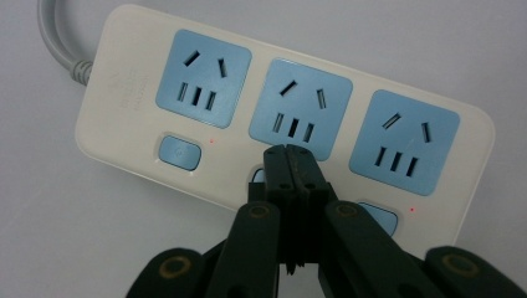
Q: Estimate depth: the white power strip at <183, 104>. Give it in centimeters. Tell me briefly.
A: Close to 11.2 centimetres.
